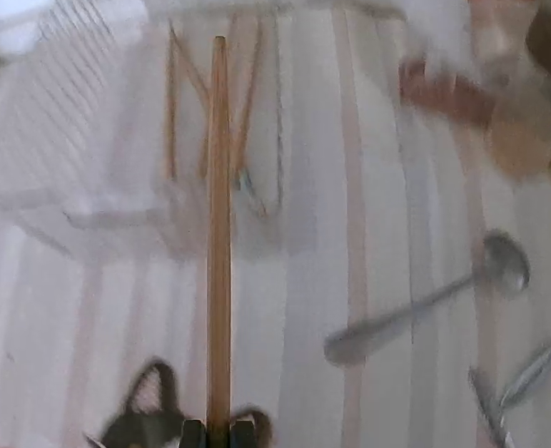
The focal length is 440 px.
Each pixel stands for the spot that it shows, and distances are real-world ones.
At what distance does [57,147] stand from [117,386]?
0.693ft

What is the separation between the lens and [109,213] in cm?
21.0

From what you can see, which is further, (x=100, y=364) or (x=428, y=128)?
(x=428, y=128)

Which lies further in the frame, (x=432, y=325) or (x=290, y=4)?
(x=290, y=4)

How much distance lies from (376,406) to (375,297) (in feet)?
0.215

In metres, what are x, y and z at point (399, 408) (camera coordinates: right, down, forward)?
(0.074, 0.101, 0.229)

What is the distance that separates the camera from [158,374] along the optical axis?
0.814 feet

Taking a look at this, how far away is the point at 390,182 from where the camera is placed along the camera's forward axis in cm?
29.4

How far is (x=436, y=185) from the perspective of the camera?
0.291 metres

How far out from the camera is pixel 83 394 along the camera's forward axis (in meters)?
0.245

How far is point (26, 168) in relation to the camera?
332 mm

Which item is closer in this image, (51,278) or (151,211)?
(151,211)

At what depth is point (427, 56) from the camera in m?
0.301

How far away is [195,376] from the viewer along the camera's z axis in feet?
0.808

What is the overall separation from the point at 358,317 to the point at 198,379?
0.103 meters

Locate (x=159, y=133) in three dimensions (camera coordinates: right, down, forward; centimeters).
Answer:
(-8.7, -7.3, 32.9)

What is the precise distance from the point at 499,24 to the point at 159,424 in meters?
0.333

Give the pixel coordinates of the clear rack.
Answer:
(106, 151)
